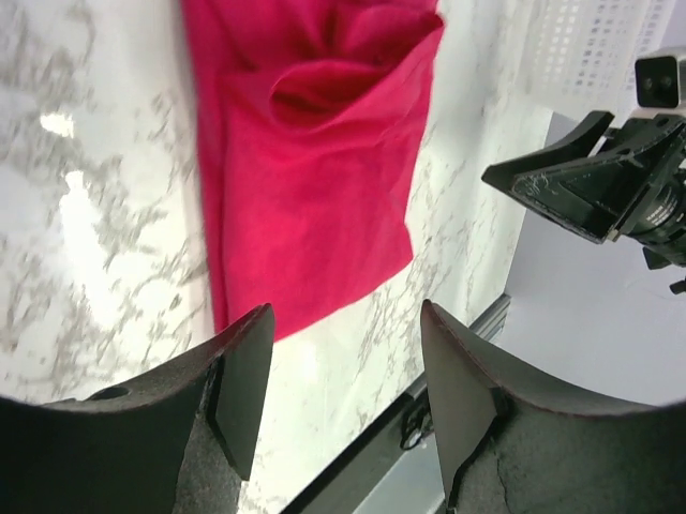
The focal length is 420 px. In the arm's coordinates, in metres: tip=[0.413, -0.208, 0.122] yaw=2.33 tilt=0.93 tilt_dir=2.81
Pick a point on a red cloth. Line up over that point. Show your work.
Red cloth: at (313, 88)
Where the gripper would land: (176, 227)
Gap right in the picture ≈ 0.067 m
Gap up in the picture ≈ 0.063 m
Picture right, in the arm's axes = (cos(yaw), sin(yaw)) = (cos(2.33), sin(2.33)) = (-0.688, 0.725)
Picture up, in the arm's axes = (-sin(yaw), cos(yaw)) = (-0.725, -0.688)
Move = gap right × picture right + gap up × picture up = 0.067 × (-0.688, 0.725) + 0.063 × (-0.725, -0.688) = (-0.092, 0.005) m
Target = tip + move = (0.413, -0.208) + (-0.092, 0.005) = (0.321, -0.203) m
Distance to move = √((-0.092)² + 0.005²) = 0.092 m
Already lined up (within 0.02 m)? 0.092 ≥ 0.02, so no
